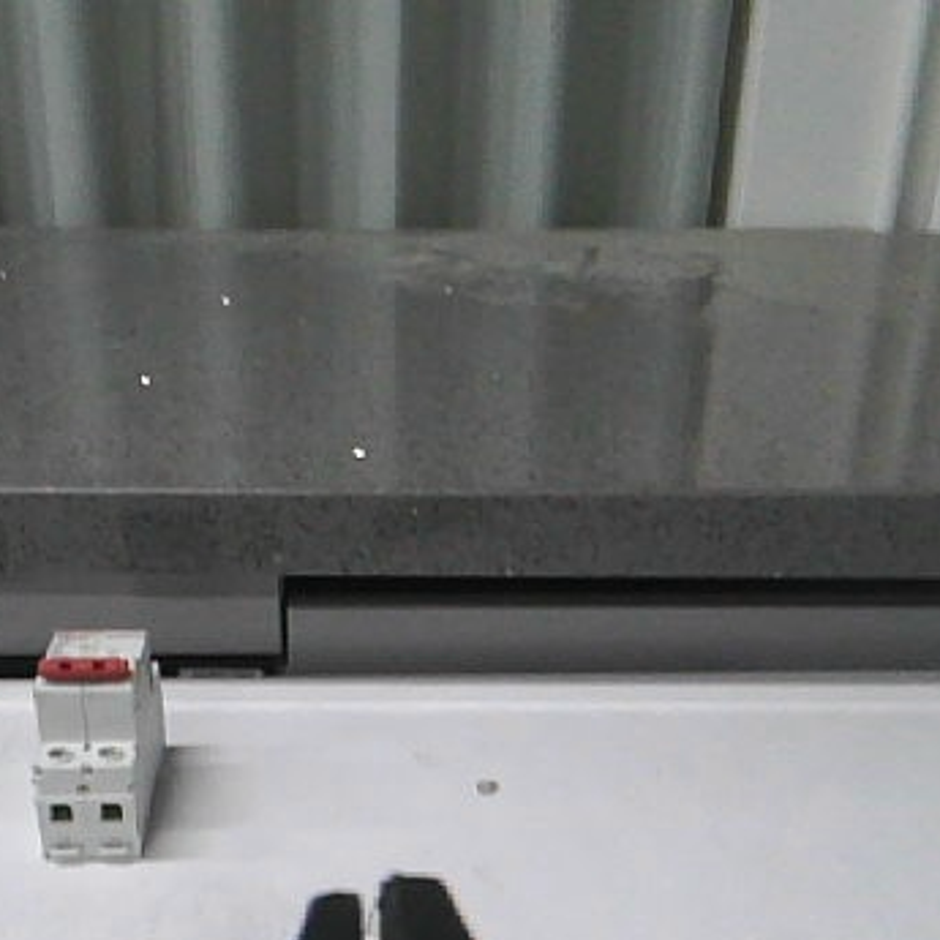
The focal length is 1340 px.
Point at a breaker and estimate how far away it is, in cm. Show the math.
Pixel: (96, 687)
Edge pixels: (99, 633), (99, 859)
Span in the image = 859 - 633 = 226 px
Real span ≈ 8.2 cm
Depth = focal length × real span / span in the image = 1340 × 8.2 / 226 = 48.6 cm
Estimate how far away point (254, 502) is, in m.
0.56
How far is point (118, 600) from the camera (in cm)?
58.3
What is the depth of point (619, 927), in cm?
45.9
